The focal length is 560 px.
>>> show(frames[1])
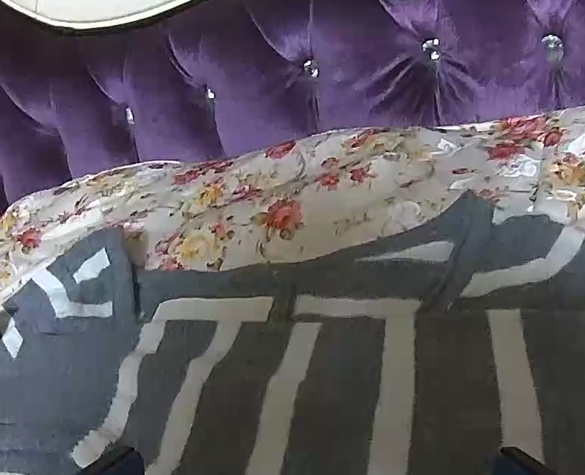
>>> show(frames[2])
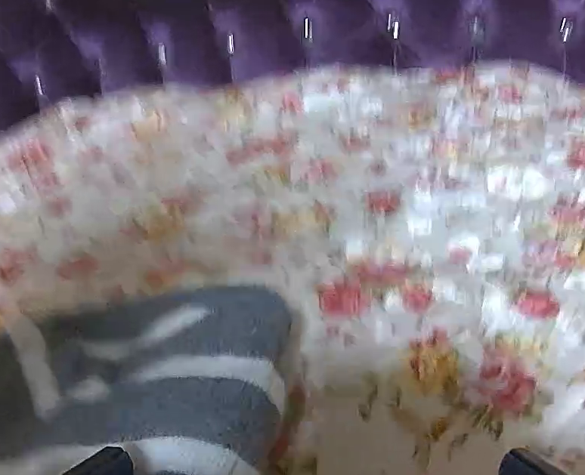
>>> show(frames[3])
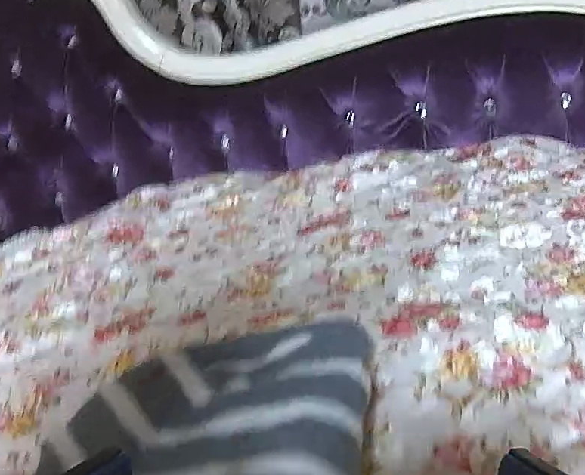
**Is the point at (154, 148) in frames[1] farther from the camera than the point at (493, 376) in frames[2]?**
Yes.

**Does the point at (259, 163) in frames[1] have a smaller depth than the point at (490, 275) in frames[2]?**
No.

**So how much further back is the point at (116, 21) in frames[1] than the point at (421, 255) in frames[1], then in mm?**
236 millimetres.

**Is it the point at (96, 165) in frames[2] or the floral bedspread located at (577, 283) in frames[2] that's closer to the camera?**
The floral bedspread located at (577, 283) in frames[2].

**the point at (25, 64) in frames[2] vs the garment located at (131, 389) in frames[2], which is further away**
The point at (25, 64) in frames[2].

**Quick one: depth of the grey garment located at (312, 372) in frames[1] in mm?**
214 millimetres.

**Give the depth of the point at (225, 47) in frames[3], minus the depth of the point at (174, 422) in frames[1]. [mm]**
603 millimetres.

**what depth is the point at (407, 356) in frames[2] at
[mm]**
199 millimetres.

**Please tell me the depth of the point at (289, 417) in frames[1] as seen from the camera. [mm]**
199 millimetres.

